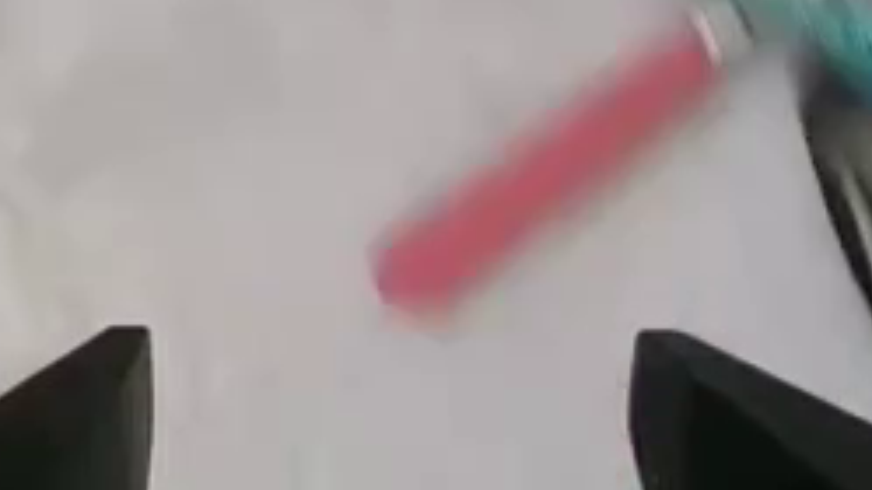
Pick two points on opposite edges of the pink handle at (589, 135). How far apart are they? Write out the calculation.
Real size ≈ 9.8 cm
Endpoints: (385, 299), (708, 41)
Size in pixels = √((708 − 385)² + (299 − 41)²) = 413 px
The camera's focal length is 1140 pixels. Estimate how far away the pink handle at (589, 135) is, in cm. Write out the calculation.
Depth = focal length × real size ÷ size in pixels = 1140 × 9.8 ÷ 413 = 27.1 cm
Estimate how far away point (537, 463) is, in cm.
26.8
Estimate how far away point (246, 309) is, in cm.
31.4
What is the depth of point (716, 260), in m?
0.251
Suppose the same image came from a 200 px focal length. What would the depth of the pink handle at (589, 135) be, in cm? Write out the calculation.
Depth = focal length × real size ÷ size in pixels = 200 × 9.8 ÷ 413 = 4.7 cm
